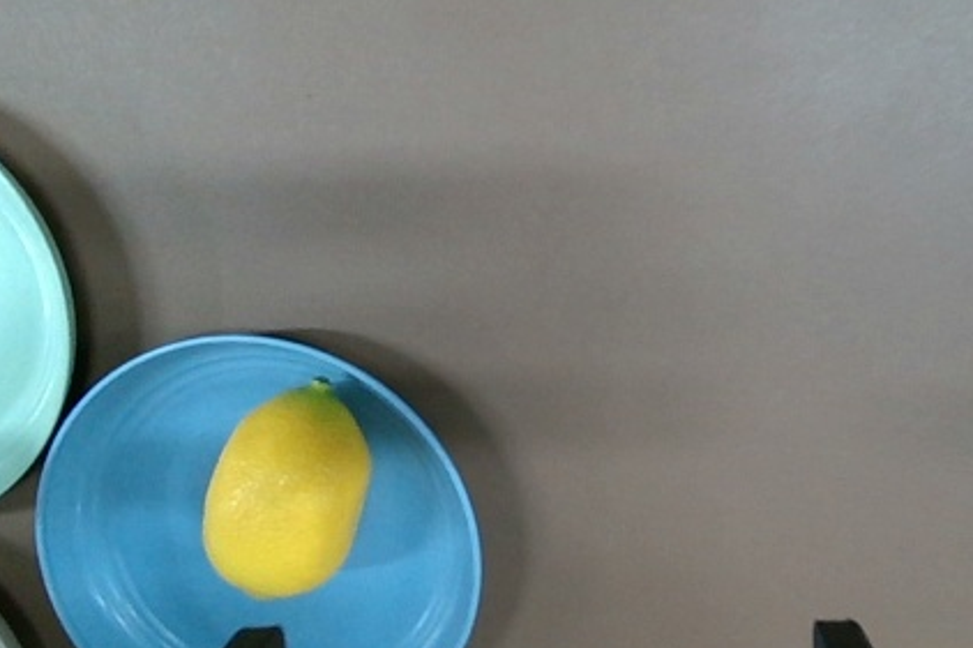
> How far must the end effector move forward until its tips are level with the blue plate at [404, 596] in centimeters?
Estimated 23.2 cm.
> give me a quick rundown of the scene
A yellow lemon sits in a blue dish on a plain grey-brown surface. Part of a mint green dish shows at the left edge, and two dark gripper tips poke in at the bottom. The right side of the surface is mostly empty.
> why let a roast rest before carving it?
Resting lets the juices settle back into the meat, so less runs out when you cut it.
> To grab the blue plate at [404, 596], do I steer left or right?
Left.
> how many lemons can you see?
There is one lemon.
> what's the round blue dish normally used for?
Holding or serving food
